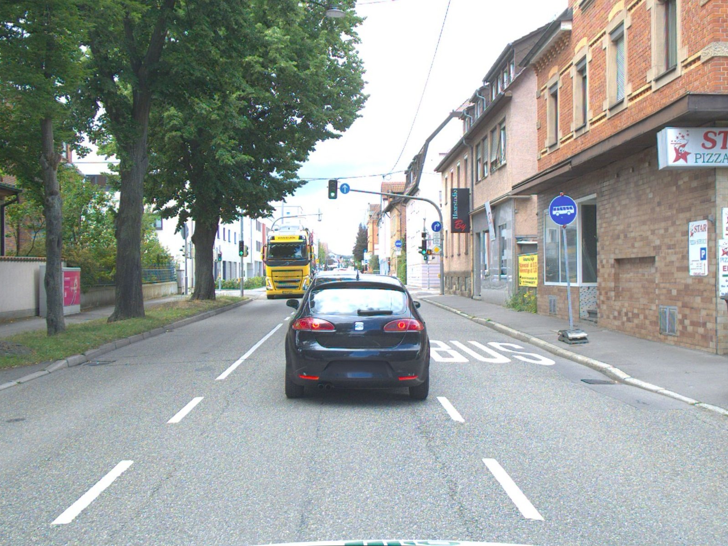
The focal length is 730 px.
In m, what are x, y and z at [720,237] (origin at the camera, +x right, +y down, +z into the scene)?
(5.90, -0.56, 12.15)

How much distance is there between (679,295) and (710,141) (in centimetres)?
296

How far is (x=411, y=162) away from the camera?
2449 inches

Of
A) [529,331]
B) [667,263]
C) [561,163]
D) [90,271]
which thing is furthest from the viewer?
[90,271]

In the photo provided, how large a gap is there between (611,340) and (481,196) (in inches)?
720

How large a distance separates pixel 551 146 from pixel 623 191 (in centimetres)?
577

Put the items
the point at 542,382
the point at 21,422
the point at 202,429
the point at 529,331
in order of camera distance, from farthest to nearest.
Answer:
the point at 529,331, the point at 542,382, the point at 21,422, the point at 202,429

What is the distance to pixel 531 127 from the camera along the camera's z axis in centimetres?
2674

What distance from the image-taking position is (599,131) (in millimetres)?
17842

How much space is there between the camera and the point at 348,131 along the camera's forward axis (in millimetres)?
32712

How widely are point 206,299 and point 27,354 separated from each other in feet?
60.0

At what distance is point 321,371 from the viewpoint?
8152 millimetres

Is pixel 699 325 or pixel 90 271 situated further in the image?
pixel 90 271

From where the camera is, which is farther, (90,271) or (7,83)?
(90,271)

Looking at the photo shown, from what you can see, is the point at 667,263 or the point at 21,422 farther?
the point at 667,263

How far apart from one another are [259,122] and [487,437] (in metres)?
28.6

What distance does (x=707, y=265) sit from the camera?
12585 millimetres

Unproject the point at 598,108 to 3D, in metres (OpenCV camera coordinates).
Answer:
(5.70, -3.82, 17.83)

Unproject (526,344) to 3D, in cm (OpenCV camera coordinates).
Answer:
(352, 147, 1592)

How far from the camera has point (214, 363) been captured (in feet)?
41.0

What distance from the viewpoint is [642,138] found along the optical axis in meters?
13.6

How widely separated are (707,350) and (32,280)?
63.9ft

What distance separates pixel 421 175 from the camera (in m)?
57.4
